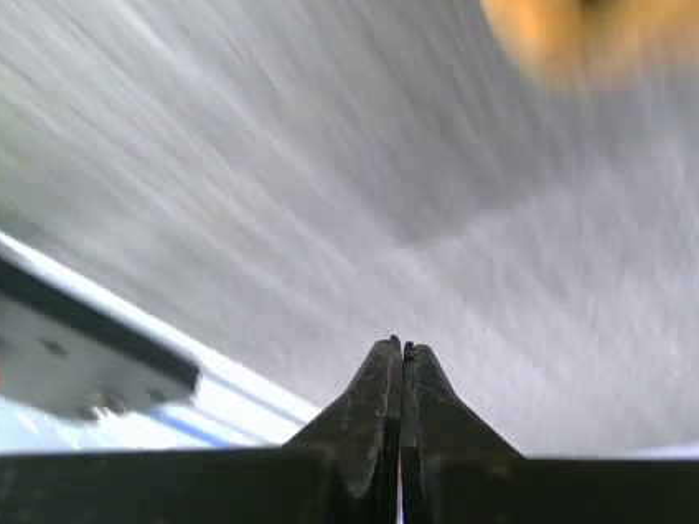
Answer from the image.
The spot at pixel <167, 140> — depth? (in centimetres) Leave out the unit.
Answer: 14.3
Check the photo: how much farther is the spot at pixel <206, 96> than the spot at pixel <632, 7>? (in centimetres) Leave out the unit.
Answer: 2.8
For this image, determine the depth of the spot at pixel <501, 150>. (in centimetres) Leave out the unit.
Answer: 13.6
